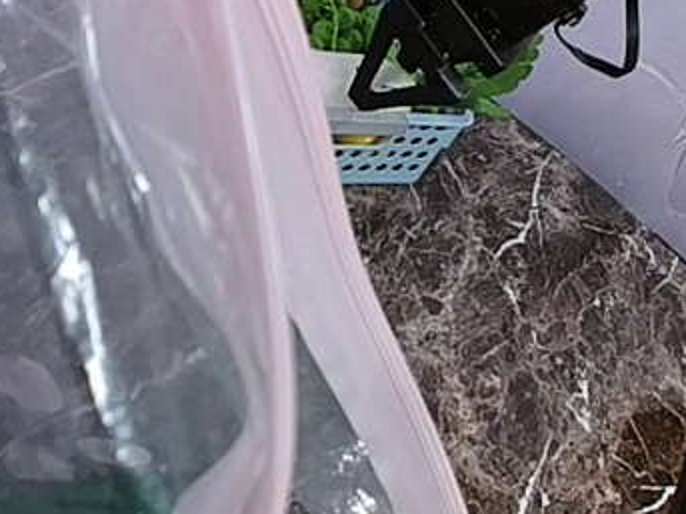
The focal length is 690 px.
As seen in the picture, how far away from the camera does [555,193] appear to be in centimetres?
62.8

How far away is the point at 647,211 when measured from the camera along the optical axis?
2.405ft

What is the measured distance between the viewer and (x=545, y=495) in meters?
0.42

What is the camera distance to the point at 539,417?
45.5 centimetres

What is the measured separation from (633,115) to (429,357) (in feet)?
1.35

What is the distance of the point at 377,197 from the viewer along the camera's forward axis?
526mm

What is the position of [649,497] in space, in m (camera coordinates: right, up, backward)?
(0.230, -0.168, -0.451)

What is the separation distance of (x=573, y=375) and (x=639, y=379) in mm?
75

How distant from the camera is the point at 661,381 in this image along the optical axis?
20.87 inches

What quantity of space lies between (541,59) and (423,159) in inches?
11.27

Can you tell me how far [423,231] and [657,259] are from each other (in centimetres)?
27.6

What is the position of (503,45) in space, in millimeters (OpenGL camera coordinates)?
(91, 118, -367)

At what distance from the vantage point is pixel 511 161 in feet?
2.06

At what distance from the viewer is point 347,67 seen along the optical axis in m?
0.45

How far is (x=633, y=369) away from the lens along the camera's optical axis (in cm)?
52.4

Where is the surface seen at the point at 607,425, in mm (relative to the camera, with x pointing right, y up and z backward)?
(199, -119, -476)
